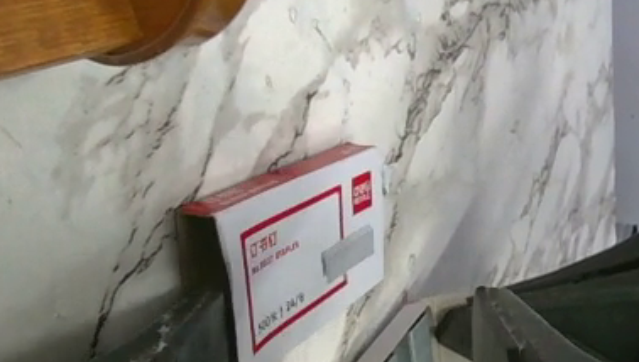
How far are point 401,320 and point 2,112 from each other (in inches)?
5.88

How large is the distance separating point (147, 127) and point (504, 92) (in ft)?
0.724

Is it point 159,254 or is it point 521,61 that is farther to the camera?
point 521,61

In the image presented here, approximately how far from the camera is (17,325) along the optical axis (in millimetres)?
119

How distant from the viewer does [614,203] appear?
62.0 cm

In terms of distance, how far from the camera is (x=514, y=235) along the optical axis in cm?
36.0

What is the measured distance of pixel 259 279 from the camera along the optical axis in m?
0.158

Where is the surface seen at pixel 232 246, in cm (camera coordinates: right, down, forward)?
(-1.7, 1.3, 14.8)

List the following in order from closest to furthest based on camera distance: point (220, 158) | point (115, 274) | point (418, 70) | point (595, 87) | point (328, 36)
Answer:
point (115, 274) → point (220, 158) → point (328, 36) → point (418, 70) → point (595, 87)

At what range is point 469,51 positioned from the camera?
282mm

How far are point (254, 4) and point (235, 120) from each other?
0.087 feet

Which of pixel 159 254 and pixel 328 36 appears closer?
pixel 159 254

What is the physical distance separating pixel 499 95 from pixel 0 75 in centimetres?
26.3

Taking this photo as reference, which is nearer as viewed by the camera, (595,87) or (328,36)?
(328,36)

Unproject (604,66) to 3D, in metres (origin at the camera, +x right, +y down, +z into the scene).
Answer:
(0.211, -0.084, 0.526)

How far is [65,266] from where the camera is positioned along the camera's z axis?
0.126 metres

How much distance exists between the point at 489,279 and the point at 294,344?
175 mm

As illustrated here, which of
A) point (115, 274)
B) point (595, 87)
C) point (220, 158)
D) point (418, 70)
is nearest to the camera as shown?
point (115, 274)

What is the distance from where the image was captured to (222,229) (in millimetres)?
145

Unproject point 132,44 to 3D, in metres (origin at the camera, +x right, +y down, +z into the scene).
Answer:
(-0.025, -0.018, 0.101)

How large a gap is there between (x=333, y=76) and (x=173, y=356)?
0.352 ft

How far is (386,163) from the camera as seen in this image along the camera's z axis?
0.228 metres

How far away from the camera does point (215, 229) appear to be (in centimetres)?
14.6
